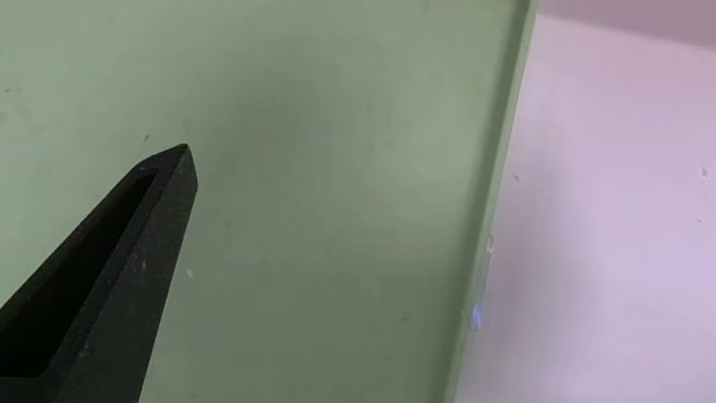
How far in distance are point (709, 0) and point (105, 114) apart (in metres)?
0.216

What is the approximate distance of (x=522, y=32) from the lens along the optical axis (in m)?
0.237

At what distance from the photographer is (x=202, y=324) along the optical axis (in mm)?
216

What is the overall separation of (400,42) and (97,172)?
4.35 inches

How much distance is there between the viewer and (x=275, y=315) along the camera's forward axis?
216 mm

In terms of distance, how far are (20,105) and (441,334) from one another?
16.1cm

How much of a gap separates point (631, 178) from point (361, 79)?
0.096 m

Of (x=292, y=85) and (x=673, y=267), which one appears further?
(x=292, y=85)

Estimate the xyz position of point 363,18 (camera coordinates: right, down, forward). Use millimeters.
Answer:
(2, -64, 244)

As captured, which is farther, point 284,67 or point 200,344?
point 284,67

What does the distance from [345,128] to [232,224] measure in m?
0.049

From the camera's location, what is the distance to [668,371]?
205mm

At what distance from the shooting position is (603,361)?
207 mm

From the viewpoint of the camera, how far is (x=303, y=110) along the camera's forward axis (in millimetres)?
235

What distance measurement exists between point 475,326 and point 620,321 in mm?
45

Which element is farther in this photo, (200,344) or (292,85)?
(292,85)

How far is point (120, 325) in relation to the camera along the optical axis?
3.38 inches

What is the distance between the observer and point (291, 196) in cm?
22.6

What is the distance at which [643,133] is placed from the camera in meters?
0.227

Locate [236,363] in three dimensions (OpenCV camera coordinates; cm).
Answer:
(-3.6, 4.9, 21.2)

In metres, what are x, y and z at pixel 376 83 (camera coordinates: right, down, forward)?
(0.007, -0.040, 0.236)
